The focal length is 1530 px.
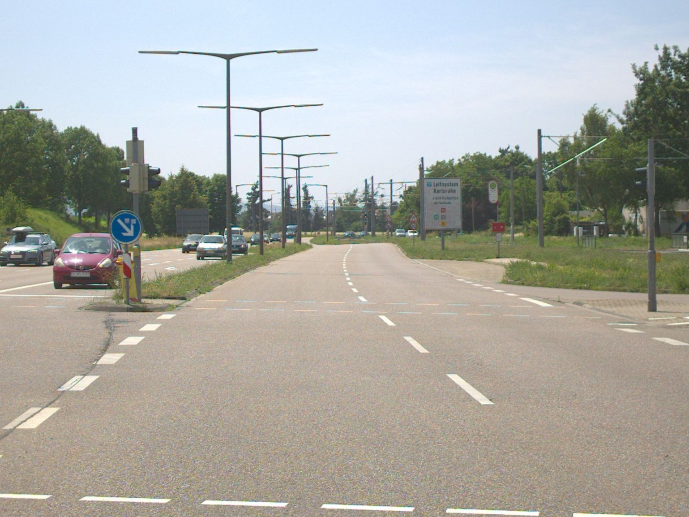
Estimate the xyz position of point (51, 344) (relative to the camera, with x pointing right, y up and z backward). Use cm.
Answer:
(-392, -114, -2045)

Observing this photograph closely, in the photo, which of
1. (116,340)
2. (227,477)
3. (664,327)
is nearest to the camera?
(227,477)

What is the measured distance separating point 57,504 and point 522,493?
2720 mm

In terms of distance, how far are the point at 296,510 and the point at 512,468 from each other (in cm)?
206

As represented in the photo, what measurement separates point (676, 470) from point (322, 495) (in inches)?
101

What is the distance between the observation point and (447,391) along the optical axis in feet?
49.4

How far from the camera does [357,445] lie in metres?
11.1

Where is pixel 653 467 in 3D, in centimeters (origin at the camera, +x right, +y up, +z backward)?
(205, -138, -1020)

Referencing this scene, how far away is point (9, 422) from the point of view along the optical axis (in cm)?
1240

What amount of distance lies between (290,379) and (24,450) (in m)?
5.45

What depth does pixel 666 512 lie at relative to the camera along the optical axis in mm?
8506

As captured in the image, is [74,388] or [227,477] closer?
[227,477]

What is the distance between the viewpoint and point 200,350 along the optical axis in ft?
65.6

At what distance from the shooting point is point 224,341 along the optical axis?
21510mm

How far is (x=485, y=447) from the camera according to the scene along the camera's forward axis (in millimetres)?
11041

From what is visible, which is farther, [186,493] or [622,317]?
[622,317]

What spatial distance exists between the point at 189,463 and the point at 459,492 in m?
2.02

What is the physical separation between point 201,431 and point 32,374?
5184mm

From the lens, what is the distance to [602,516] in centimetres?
846

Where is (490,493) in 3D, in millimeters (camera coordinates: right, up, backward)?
(867, -1381, -9120)

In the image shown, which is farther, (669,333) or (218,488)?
(669,333)

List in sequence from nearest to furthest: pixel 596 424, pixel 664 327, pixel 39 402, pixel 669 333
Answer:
1. pixel 596 424
2. pixel 39 402
3. pixel 669 333
4. pixel 664 327

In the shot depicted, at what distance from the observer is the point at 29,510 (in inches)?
331
